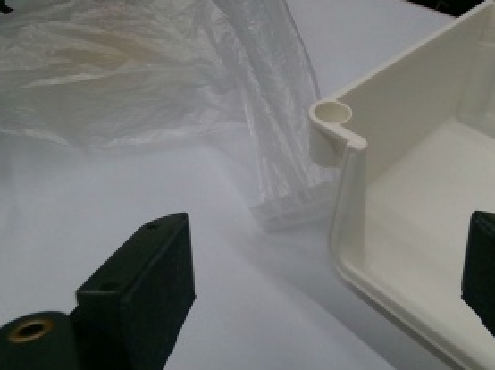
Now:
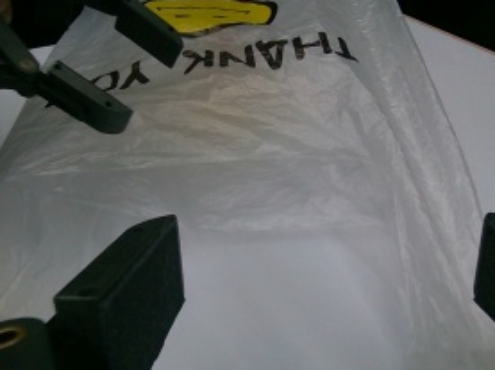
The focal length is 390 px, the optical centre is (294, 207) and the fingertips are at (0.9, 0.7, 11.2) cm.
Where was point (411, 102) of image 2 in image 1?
[267, 20]
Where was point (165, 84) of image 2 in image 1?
[27, 11]
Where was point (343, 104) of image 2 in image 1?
[199, 22]
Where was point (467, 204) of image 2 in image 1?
[308, 94]
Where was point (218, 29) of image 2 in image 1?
out of view
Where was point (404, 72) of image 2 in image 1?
out of view
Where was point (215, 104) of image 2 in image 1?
[76, 24]
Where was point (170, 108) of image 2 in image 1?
[33, 30]
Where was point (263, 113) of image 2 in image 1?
[124, 31]
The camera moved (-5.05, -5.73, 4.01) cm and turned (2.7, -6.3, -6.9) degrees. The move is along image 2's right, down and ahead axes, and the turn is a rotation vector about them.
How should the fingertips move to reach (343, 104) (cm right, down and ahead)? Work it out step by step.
Same point in image 1: (199, 22)
Lens distortion: small
With the camera's turn undone = (199, 22) rotated by (-2.7, 6.3, 6.9) degrees = (266, 40)
Shift in x = 266 − 343 = -77 px
Pixels from centre = 266 − 294 = -28 px
Depth = (focal length × move right − pixels from centre × move ahead) ÷ shift = (390 × (-5.05) − (-28) × 4.01) ÷ (-77) = (-1969.5 − (-112.28)) ÷ (-77) = -1857.22 ÷ (-77) = 24.1 cm
Right of the camera = (x − centre x) × depth ÷ focal length = (343 − 294) × 24.1 ÷ 390 = 3.0 cm
Down from the camera = (y − centre y) × depth ÷ focal length = (104 − 207) × 24.1 ÷ 390 = -6.4 cm
From the fingertips = (right, down, depth) − fingertips = (3.0, -6.4, 24.1) − (0.9, 0.7, 11.2) = (2.1, -7.1, 12.9) cm
Is that point where the fingertips would close? no
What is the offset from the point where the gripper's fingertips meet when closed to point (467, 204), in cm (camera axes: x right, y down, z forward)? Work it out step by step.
Same point in image 1: (308, 94)
Lens distortion: small
With the camera's turn undone = (308, 94) rotated by (-2.7, 6.3, 6.9) degrees = (363, 117)
Shift in x = 363 − 467 = -104 px
Pixels from centre = 363 − 294 = 69 px
Depth = (focal length × move right − pixels from centre × move ahead) ÷ shift = (390 × (-5.05) − 69 × 4.01) ÷ (-104) = (-1969.5 − 276.69) ÷ (-104) = -2246.19 ÷ (-104) = 21.6 cm
Right of the camera = (x − centre x) × depth ÷ focal length = (467 − 294) × 21.6 ÷ 390 = 9.6 cm
Down from the camera = (y − centre y) × depth ÷ focal length = (204 − 207) × 21.6 ÷ 390 = -0.2 cm
From the fingertips = (right, down, depth) − fingertips = (9.6, -0.2, 21.6) − (0.9, 0.7, 11.2) = (8.7, -0.9, 10.4) cm
Is that point where the fingertips would close? no
